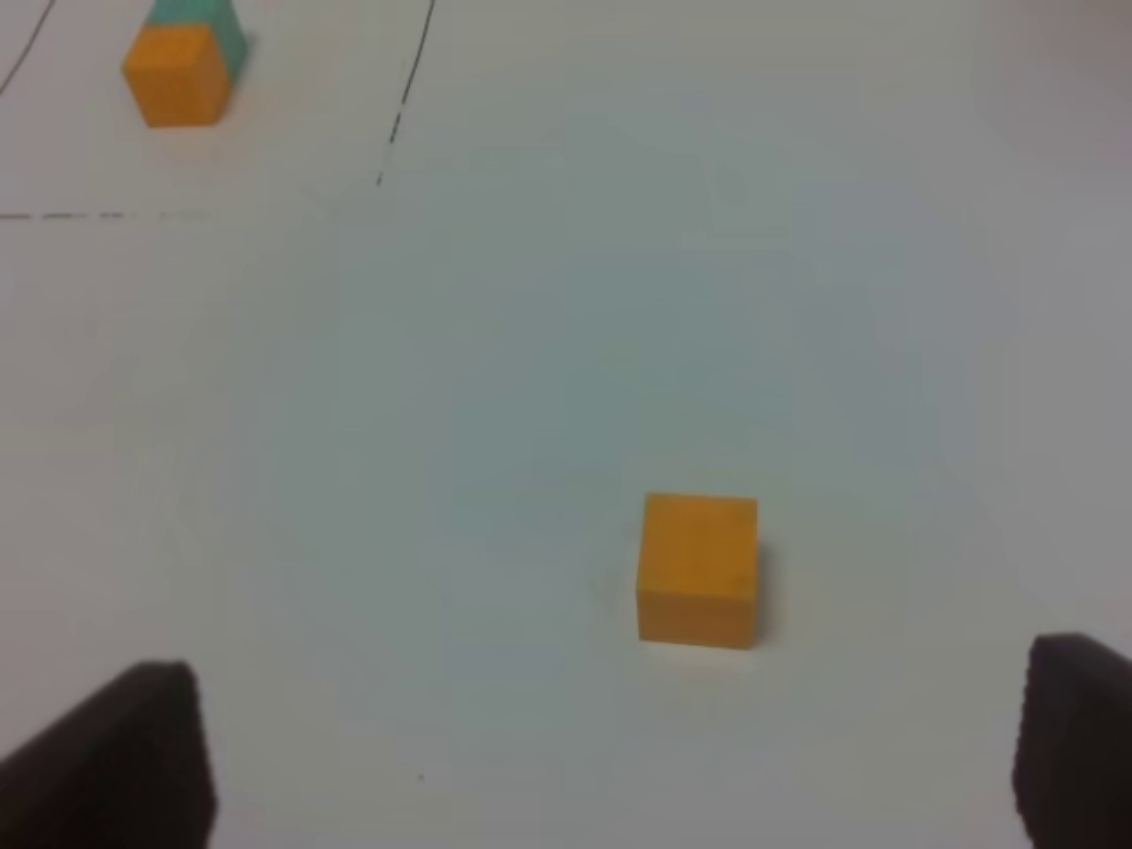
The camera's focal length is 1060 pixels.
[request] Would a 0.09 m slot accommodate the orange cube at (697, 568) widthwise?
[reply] Yes.
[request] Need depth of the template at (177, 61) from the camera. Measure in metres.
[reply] 0.57
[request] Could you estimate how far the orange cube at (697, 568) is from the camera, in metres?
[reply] 0.36
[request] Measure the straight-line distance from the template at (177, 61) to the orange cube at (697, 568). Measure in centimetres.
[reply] 41
